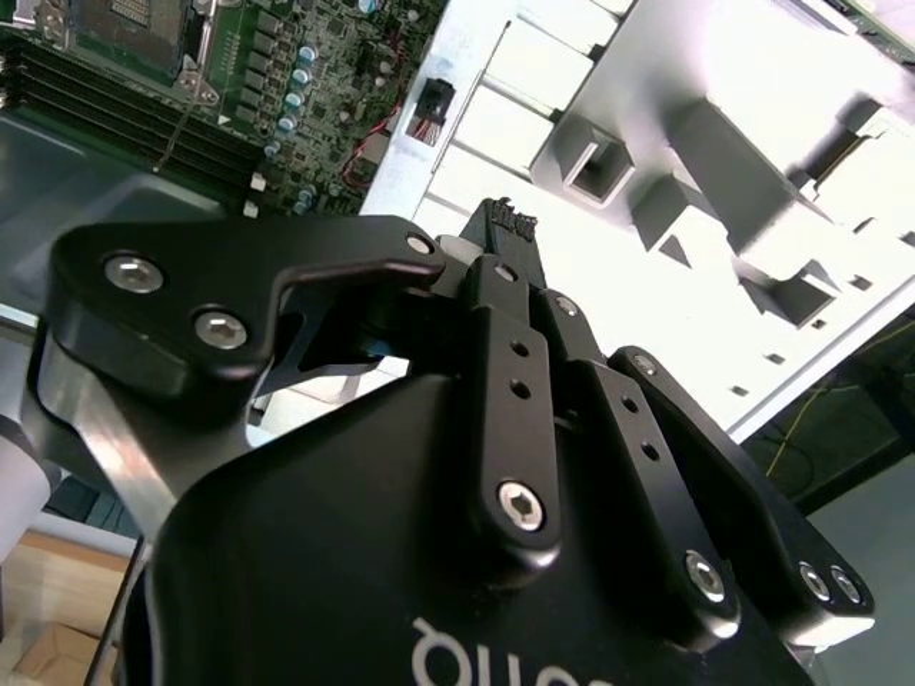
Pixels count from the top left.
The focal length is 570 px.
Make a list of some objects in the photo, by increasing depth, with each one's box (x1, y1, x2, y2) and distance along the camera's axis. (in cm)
1. green motherboard: [0, 0, 446, 214]; 32.2 cm
2. cardboard box: [14, 623, 117, 686]; 106.2 cm

